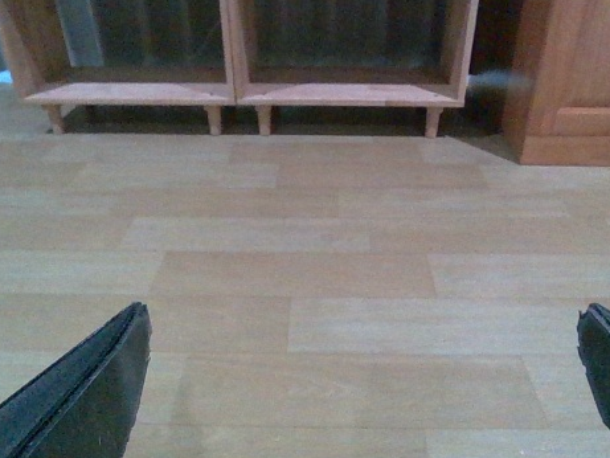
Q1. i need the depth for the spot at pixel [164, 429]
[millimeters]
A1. The spot at pixel [164, 429] sits about 689 mm away.

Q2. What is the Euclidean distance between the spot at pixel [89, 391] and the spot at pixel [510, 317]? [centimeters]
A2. That's roughly 85.7 cm.

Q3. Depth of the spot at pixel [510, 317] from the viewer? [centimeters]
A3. I'd say 84.7 cm.

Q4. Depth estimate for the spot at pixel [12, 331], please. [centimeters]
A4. Roughly 83.4 cm from the viewpoint.

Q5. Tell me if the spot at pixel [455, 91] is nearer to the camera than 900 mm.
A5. no

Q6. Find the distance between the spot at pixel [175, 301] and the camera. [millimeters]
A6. It's 889 mm away.

